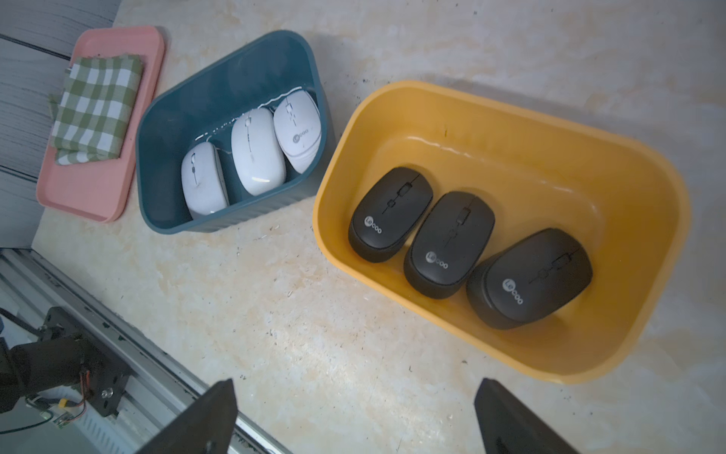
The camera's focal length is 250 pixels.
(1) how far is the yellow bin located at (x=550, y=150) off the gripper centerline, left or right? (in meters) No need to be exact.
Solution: 0.15 m right
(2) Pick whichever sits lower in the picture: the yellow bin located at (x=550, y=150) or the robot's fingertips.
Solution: the robot's fingertips
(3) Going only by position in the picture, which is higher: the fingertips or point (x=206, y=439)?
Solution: the fingertips
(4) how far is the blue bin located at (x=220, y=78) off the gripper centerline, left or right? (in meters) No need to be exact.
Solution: 0.16 m left
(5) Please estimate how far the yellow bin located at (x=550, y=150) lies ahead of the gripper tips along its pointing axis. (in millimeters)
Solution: 150 mm
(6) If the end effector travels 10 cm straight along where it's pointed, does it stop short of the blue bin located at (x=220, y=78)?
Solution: yes
